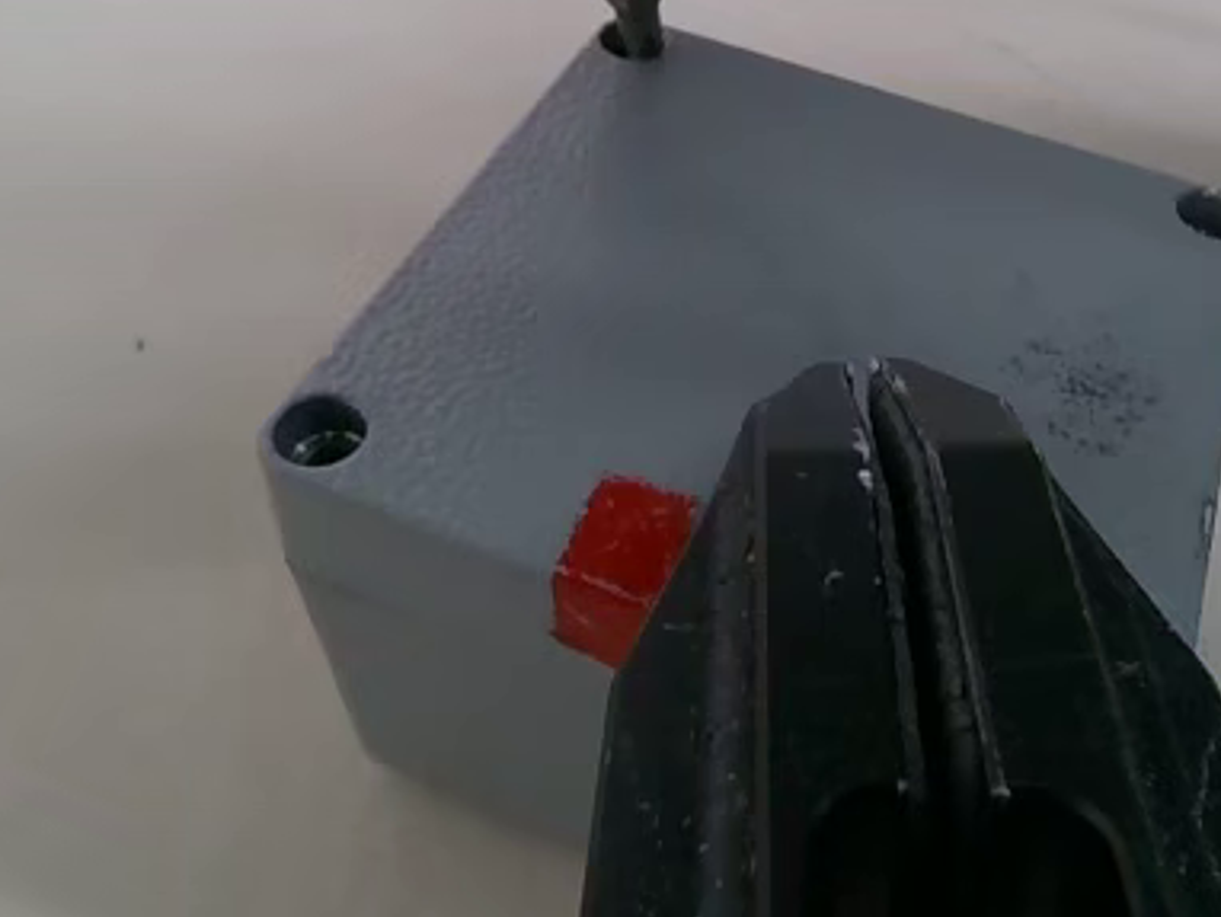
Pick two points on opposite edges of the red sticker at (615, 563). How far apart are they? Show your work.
Real size ≈ 1.5 cm
Opposite edges: (575, 645), (655, 485)
Apparent size = sqrt((655 - 575)^2 + (645 - 485)^2) = 179 px
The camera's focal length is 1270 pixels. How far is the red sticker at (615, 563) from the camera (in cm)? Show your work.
Depth = focal length * real size / apparent size = 1270 * 1.5 / 179 = 10.6 cm
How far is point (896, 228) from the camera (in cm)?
13.2
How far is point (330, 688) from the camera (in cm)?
14.8
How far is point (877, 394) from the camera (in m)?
0.10
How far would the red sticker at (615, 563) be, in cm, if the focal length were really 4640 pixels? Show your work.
Depth = focal length * real size / apparent size = 4640 * 1.5 / 179 = 38.9 cm
